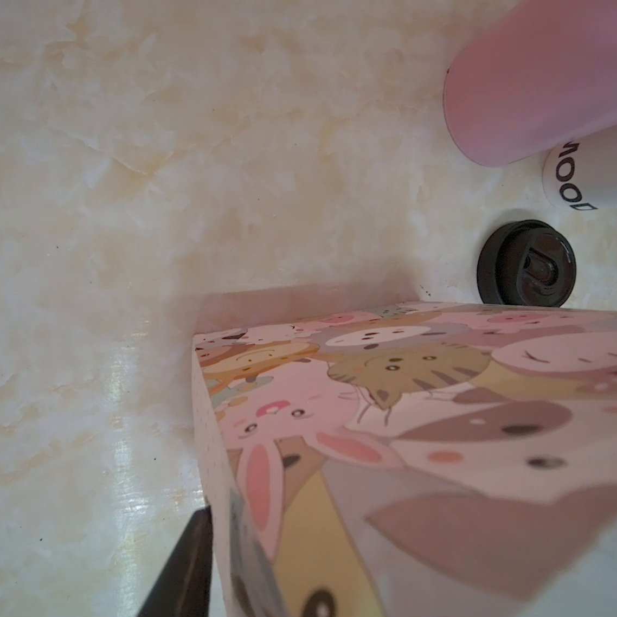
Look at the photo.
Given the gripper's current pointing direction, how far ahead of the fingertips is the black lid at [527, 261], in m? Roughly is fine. 0.25
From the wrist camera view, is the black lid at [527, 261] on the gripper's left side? no
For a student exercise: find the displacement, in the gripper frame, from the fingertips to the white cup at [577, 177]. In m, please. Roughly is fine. right 0.29; up 0.05; forward 0.27
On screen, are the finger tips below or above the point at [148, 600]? above
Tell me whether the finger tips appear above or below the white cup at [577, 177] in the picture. below
